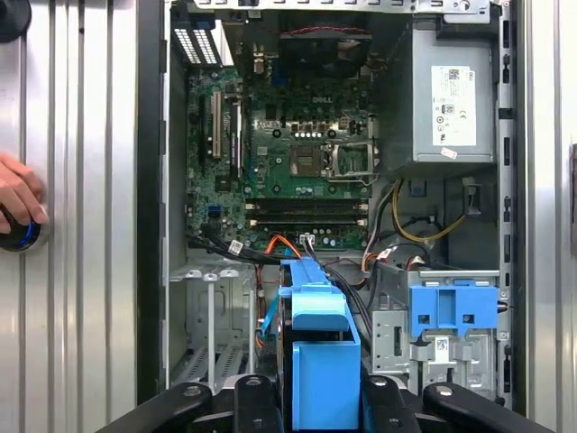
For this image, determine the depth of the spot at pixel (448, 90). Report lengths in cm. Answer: The spot at pixel (448, 90) sits about 34.5 centimeters away.
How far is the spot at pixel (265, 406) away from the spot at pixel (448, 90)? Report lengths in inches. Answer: Best guess: 13.6 inches.
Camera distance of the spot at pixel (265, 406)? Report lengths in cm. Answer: About 9.7 centimeters.
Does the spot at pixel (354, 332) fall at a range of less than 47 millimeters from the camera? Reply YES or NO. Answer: NO
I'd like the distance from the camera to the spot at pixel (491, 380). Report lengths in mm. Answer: I'd estimate 340 millimeters.
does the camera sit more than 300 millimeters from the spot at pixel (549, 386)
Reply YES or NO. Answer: YES
